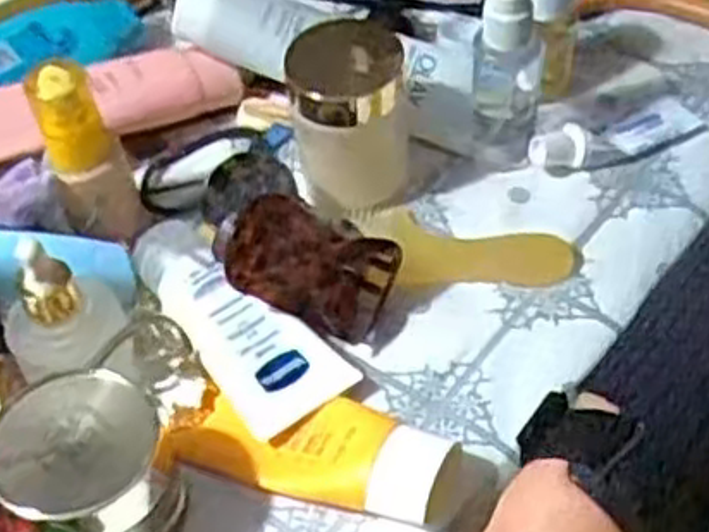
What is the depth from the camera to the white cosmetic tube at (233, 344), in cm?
48.9
